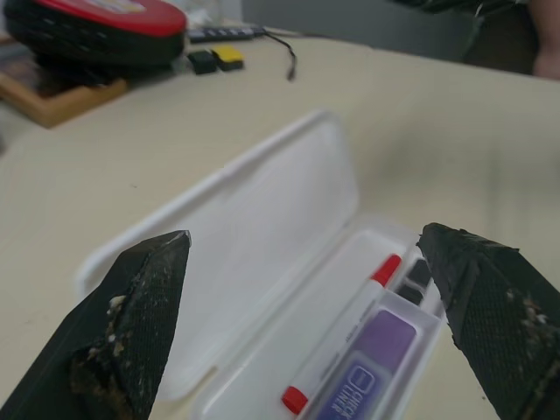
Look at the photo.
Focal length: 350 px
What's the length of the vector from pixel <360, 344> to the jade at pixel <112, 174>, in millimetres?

I don't see the jade anywhere in the frame.

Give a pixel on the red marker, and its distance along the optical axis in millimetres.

<346, 342>, 208 millimeters

